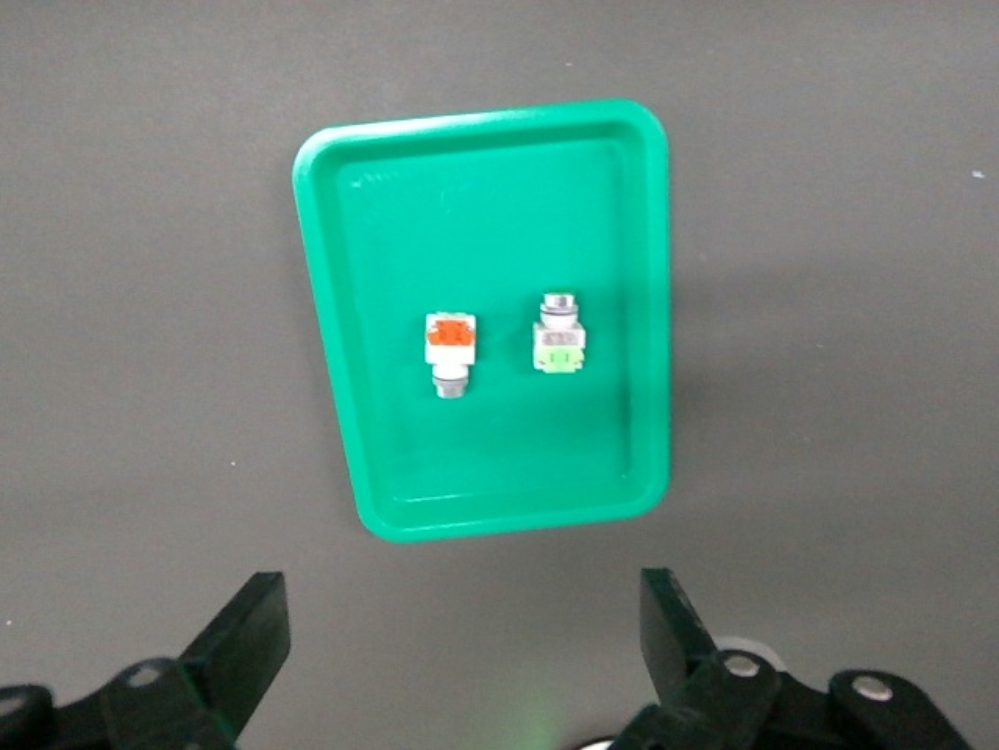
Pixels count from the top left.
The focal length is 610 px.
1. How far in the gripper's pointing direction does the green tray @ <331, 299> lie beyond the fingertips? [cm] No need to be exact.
In the pointing direction, the distance still to close between the jaws and the green tray @ <331, 299> is 29 cm.
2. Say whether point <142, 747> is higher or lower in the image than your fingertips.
Point <142, 747> is lower in the image.
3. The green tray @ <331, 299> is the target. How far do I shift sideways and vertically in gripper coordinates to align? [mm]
The alignment correction needed for the green tray @ <331, 299> in the gripper frame is 118 mm left and 98 mm up.
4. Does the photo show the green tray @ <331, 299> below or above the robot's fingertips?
In the photo, the green tray @ <331, 299> is above the robot's fingertips.
